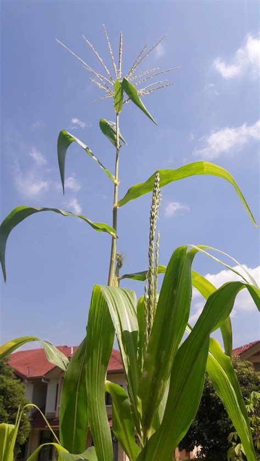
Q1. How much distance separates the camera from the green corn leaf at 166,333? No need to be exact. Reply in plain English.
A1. Estimated at 111 cm.

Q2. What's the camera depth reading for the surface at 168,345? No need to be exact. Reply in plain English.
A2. The surface at 168,345 sits about 110 cm away.

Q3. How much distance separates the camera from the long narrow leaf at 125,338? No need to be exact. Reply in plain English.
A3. 119 cm or so.

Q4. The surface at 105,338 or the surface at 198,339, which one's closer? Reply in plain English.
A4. The surface at 198,339 is in front.

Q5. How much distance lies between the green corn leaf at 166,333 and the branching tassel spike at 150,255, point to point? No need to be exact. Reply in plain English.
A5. 19 cm

